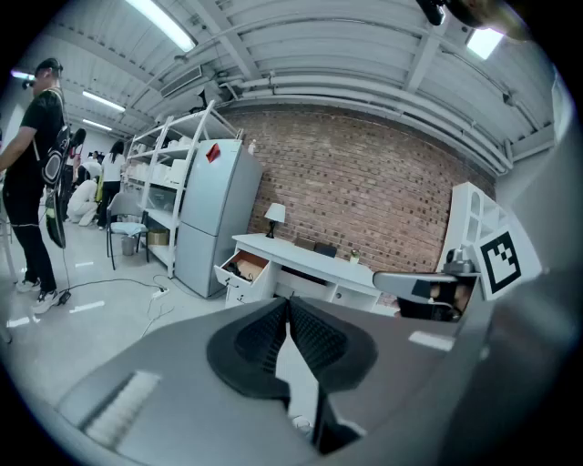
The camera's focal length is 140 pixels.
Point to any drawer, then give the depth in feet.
x=244, y=267, 3.7 ft
